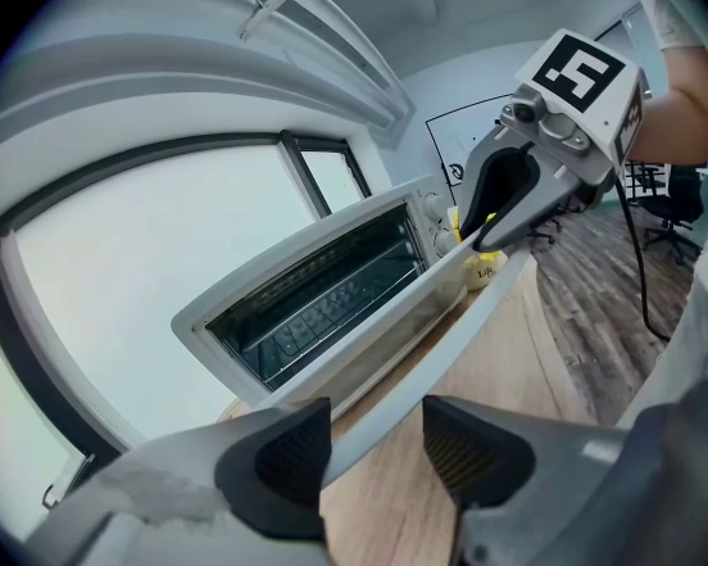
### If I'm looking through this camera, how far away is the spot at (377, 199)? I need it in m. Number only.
0.254

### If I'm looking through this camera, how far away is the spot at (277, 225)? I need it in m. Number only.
1.222

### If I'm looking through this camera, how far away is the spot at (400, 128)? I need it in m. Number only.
2.282

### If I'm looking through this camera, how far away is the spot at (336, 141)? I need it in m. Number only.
1.851

